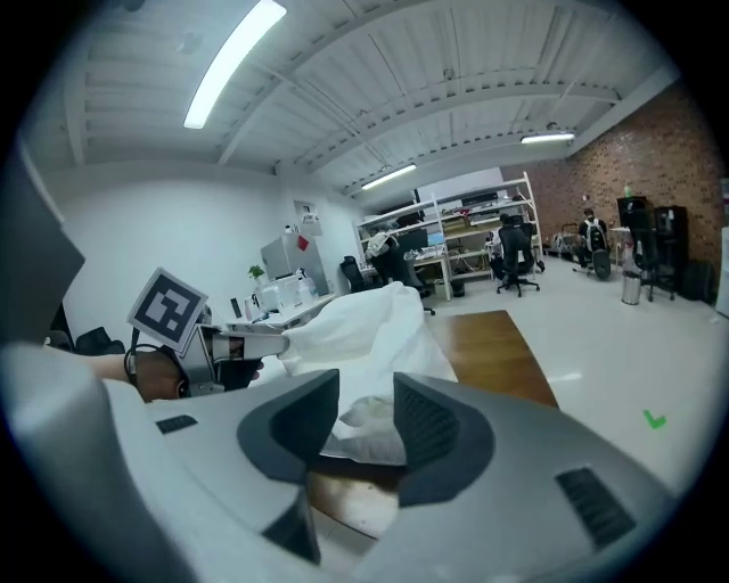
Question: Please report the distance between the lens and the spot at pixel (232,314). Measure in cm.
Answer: about 157.6 centimetres

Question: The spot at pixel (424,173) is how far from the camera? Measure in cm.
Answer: about 337.4 centimetres

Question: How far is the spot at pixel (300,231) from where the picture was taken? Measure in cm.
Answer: about 232.1 centimetres

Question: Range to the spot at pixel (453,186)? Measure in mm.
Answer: about 4464 millimetres

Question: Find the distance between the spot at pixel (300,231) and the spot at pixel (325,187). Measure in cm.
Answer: about 162.3 centimetres

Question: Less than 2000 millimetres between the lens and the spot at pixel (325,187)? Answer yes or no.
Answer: no

